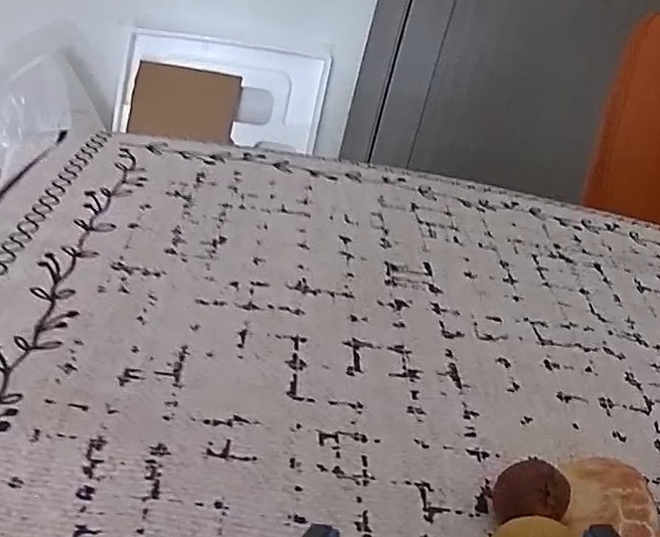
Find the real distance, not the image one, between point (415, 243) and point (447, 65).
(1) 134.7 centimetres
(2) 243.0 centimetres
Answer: 1
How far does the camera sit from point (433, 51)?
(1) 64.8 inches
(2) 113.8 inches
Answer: 1
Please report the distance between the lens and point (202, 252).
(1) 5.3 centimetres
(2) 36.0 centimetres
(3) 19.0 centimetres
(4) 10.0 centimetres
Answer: 2
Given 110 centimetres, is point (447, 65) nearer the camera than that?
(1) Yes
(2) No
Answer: 2
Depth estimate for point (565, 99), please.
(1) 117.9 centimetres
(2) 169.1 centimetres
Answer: 2
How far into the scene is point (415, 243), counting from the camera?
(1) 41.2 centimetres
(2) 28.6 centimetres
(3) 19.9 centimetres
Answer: 1
